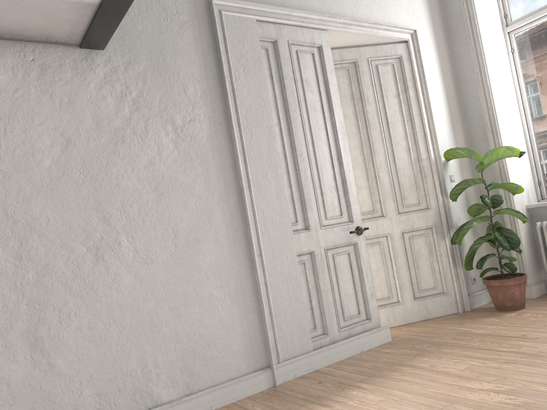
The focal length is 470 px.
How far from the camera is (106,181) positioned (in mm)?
2986

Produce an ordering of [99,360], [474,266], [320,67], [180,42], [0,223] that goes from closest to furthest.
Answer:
[0,223]
[99,360]
[180,42]
[320,67]
[474,266]

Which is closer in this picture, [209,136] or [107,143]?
[107,143]

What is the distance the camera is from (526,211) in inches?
196

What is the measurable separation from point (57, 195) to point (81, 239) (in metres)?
0.30

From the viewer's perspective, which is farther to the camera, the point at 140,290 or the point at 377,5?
the point at 377,5

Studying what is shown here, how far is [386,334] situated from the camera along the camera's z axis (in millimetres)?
4088

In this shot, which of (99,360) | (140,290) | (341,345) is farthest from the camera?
(341,345)

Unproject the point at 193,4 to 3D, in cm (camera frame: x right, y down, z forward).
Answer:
(-60, -152, 352)

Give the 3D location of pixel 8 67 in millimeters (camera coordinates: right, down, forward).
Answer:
(-1550, -828, 2768)

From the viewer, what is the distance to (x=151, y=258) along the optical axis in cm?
308

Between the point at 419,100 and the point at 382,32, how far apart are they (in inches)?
30.5

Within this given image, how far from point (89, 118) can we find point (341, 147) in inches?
83.2

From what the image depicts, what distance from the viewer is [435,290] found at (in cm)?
472

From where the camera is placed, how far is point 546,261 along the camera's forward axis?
4.78 metres

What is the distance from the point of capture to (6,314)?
2589 millimetres

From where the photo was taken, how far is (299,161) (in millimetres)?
3891

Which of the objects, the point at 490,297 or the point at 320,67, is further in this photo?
the point at 490,297

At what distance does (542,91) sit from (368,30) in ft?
6.73

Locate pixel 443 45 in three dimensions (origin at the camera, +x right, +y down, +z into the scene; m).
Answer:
(1.86, -1.80, 5.20)

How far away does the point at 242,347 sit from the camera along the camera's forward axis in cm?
335

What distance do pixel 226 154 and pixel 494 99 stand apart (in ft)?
10.2

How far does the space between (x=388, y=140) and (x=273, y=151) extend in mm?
1577
